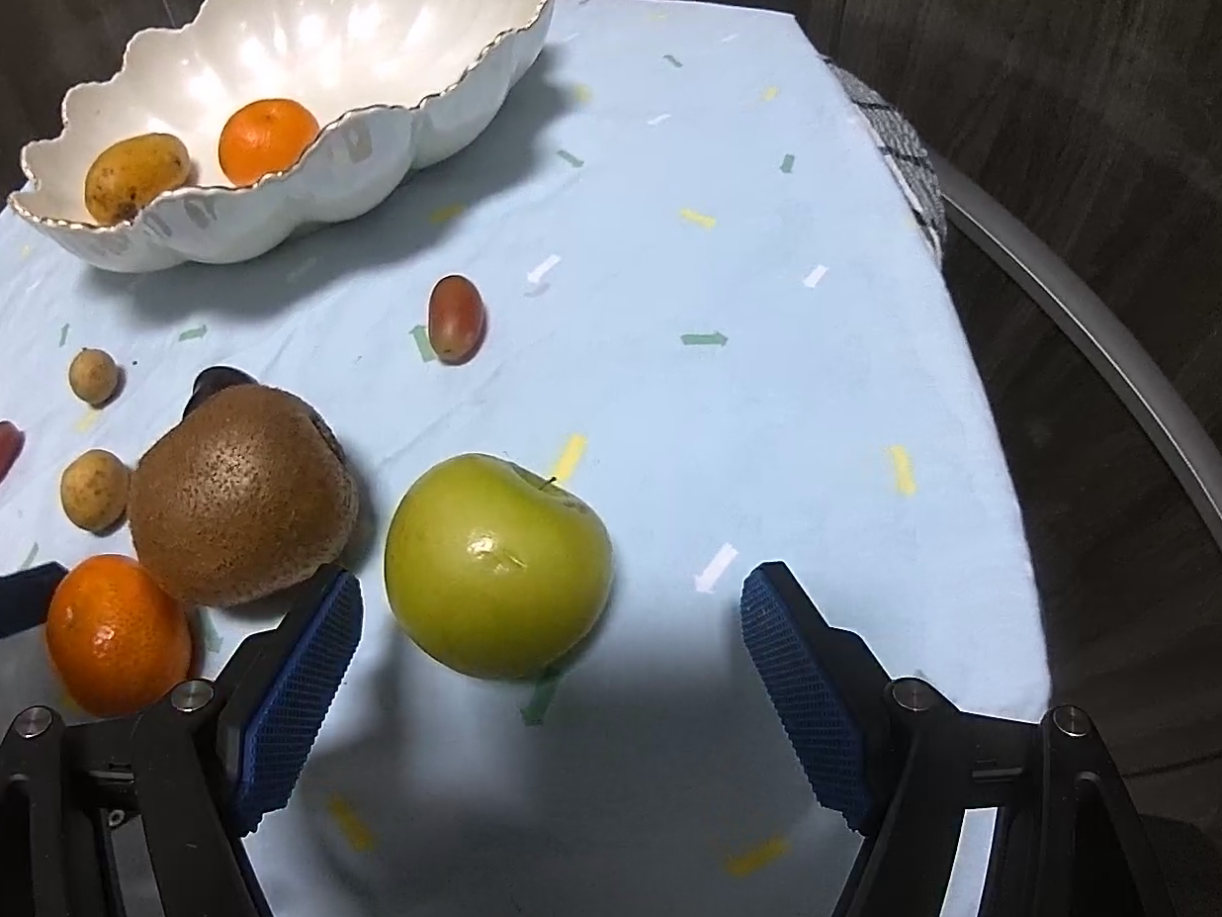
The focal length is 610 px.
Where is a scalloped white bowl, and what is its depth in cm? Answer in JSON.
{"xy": [443, 122], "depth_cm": 19.4}
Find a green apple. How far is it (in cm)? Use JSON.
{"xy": [497, 564], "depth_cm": 10.8}
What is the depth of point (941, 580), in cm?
13.0
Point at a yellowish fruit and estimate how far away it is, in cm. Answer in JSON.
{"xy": [136, 178], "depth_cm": 21.7}
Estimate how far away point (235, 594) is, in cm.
12.3
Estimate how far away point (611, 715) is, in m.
0.126
